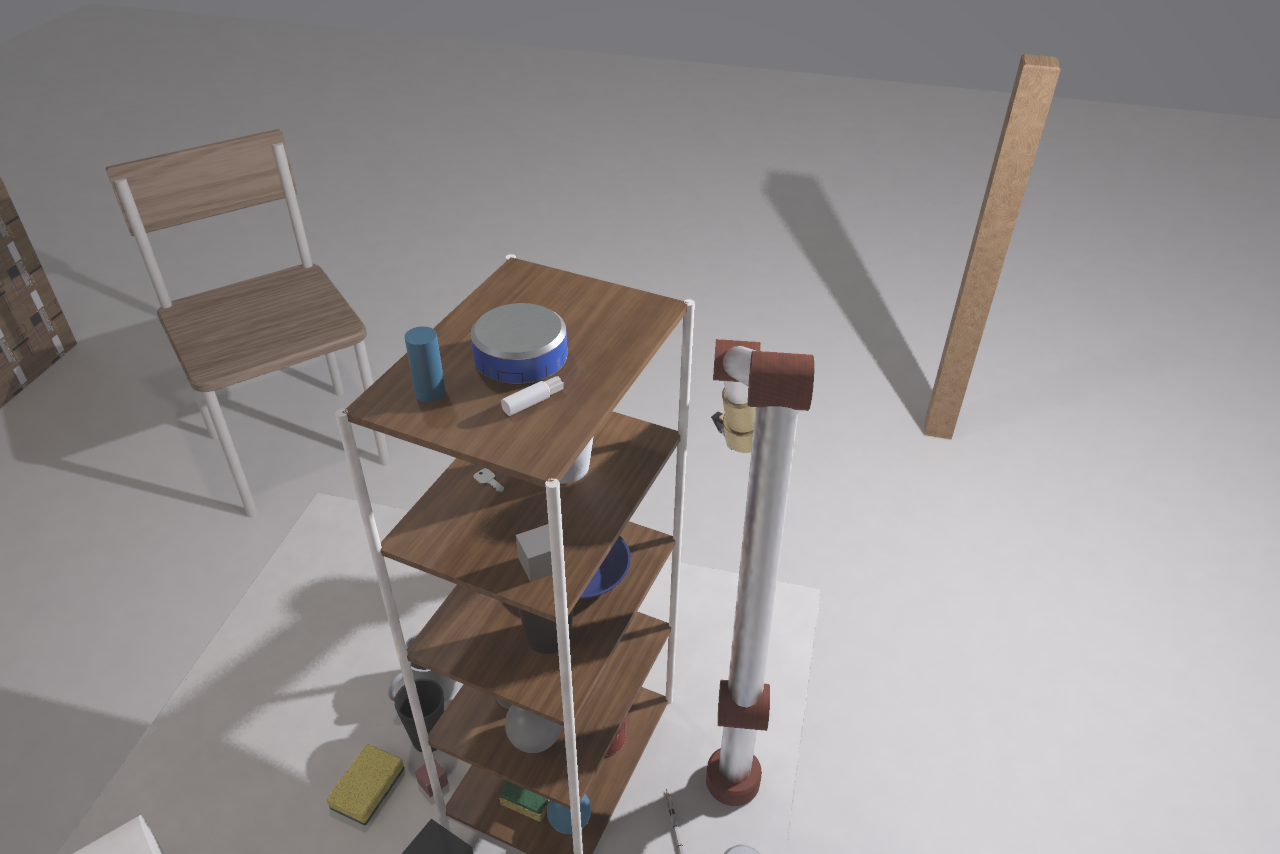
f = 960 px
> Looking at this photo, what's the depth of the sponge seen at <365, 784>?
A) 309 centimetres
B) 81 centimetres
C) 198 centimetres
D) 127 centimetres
D
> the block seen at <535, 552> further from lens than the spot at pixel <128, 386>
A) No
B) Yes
A
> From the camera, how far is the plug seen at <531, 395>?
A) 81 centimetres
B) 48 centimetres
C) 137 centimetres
A
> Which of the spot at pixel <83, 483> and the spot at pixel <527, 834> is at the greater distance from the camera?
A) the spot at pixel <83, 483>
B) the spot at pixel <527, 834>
A
